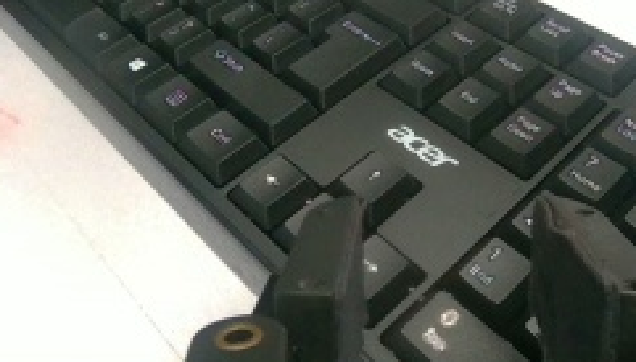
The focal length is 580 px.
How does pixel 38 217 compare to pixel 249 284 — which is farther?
pixel 38 217

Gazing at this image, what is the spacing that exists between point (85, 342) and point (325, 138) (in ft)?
0.271

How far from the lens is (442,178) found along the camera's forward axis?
150mm

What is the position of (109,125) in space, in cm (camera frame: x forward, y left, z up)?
(20.2, 6.8, 1.8)

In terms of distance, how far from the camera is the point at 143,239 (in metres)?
0.174

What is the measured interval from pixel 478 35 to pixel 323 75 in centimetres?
5.0

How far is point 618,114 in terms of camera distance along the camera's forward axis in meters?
0.151

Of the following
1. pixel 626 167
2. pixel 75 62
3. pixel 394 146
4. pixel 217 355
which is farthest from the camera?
pixel 75 62

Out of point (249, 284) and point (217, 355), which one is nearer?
point (217, 355)

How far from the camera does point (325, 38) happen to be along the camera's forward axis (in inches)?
7.51

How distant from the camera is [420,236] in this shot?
140 mm

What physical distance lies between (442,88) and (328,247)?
10.0cm

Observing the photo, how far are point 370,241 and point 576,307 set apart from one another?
0.068m

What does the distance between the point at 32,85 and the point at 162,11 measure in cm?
5.9

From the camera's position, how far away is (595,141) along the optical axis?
0.147 meters

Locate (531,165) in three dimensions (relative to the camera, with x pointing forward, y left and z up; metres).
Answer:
(0.145, -0.056, 0.004)

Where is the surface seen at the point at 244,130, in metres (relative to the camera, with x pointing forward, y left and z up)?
(0.168, 0.020, 0.014)

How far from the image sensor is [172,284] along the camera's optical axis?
162mm

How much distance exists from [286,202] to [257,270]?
1.9cm

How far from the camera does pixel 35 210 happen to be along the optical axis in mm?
189

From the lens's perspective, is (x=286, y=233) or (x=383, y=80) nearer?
(x=286, y=233)

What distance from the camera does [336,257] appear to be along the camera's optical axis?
8.1cm

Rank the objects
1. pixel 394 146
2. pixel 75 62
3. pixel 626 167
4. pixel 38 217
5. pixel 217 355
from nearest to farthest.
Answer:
pixel 217 355 → pixel 626 167 → pixel 394 146 → pixel 38 217 → pixel 75 62
